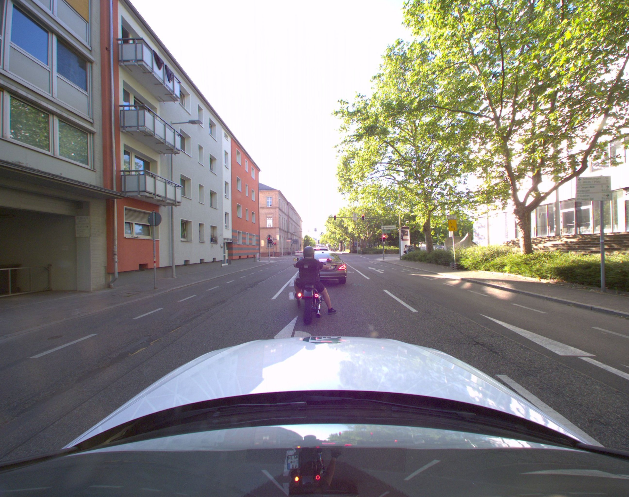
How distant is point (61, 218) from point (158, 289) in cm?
439

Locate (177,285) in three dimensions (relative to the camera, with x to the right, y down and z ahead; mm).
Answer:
(-6357, 1717, 10565)

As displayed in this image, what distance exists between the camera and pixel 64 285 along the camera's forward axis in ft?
29.7

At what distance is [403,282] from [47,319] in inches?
444

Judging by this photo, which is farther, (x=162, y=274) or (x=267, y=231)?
(x=267, y=231)

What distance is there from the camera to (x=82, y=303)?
7.34 meters

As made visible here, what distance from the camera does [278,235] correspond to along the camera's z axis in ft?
160

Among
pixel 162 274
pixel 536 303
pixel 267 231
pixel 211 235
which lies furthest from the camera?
pixel 267 231

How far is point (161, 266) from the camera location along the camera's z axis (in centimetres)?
1250

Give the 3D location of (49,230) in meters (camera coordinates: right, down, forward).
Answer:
(-10.43, -0.63, 9.10)

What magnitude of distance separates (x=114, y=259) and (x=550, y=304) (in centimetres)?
1490

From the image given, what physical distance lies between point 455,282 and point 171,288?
1217 cm

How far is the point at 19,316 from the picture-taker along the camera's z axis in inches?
230

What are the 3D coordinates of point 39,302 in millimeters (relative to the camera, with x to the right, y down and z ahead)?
(-8538, 1659, 7183)

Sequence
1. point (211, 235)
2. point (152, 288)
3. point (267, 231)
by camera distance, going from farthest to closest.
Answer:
point (267, 231) → point (211, 235) → point (152, 288)

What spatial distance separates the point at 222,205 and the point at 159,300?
13.8 m

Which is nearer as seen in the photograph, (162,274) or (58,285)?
(58,285)

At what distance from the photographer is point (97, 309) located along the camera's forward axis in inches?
264

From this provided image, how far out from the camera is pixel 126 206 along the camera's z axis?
10.3m

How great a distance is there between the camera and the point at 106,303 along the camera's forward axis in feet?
24.2

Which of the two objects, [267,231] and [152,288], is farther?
[267,231]

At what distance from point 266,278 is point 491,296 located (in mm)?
9894

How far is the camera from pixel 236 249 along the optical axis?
917 inches
